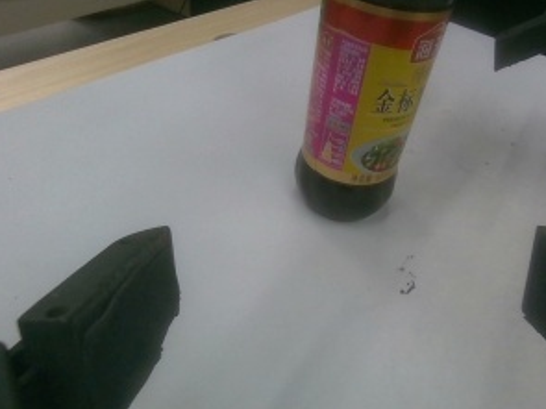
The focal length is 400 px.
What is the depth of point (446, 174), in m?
0.311
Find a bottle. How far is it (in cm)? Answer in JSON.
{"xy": [380, 32], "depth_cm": 17.1}
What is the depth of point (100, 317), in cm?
6.3
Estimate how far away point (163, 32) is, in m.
0.465
